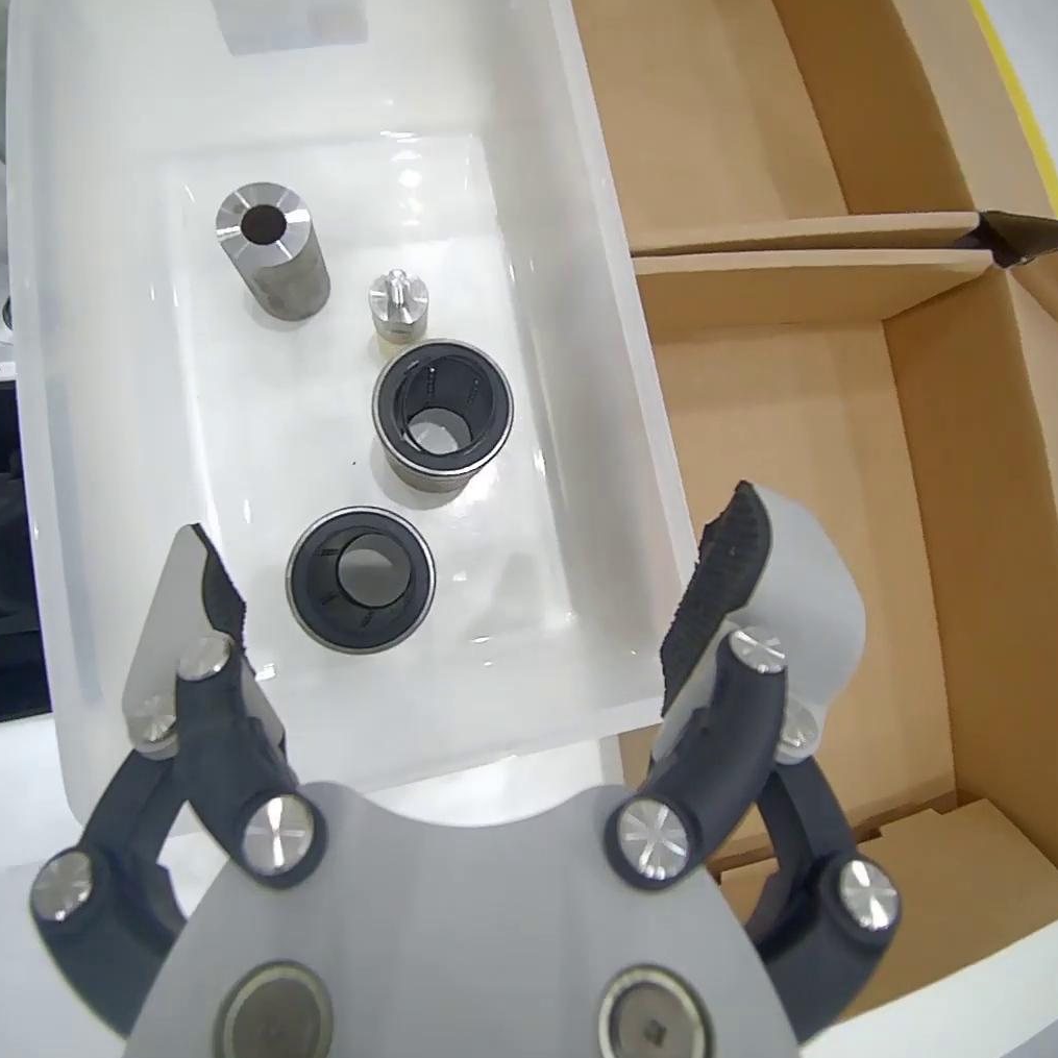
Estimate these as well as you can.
The silver cylinder located at column 276, row 247 measures 4 centimeters across.
The segment joining the small silver stud located at column 397, row 302 and the silver cylinder located at column 276, row 247 has a length of 5 centimeters.
The small silver stud located at column 397, row 302 sits 20 centimeters from the camera.
